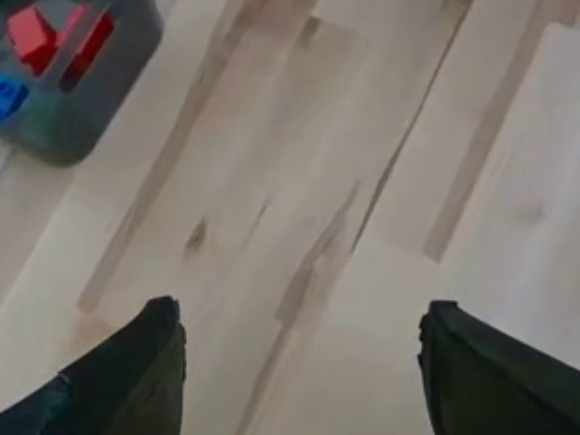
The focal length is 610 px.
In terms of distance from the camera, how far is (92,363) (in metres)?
0.077

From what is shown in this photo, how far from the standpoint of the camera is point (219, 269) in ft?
1.117

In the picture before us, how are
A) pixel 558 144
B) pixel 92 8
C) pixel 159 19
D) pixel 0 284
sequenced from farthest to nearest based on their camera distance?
pixel 159 19 > pixel 0 284 > pixel 558 144 > pixel 92 8

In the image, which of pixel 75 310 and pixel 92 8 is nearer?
pixel 92 8

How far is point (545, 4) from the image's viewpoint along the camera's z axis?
357mm

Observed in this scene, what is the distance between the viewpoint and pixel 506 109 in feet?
1.124

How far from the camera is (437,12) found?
366 millimetres

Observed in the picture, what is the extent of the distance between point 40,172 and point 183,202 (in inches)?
3.93

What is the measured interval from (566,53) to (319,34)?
5.49 inches

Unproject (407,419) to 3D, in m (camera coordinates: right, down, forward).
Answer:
(0.058, 0.101, 0.305)

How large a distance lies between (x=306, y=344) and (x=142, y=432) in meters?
0.253

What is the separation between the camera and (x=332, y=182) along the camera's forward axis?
1.132 ft

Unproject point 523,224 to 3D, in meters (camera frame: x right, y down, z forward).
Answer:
(0.121, 0.004, 0.324)

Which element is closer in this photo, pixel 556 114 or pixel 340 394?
pixel 340 394

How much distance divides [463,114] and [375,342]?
0.446ft

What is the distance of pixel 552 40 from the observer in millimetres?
350

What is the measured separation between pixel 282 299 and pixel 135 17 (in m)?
0.185

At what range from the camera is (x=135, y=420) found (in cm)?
7.1

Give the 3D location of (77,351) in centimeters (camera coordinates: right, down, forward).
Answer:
(-12.2, 7.7, 33.9)

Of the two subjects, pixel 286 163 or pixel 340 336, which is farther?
pixel 286 163

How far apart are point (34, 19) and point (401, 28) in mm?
224

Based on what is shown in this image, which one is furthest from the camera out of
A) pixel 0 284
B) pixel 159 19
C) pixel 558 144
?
pixel 159 19

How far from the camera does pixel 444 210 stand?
0.332m
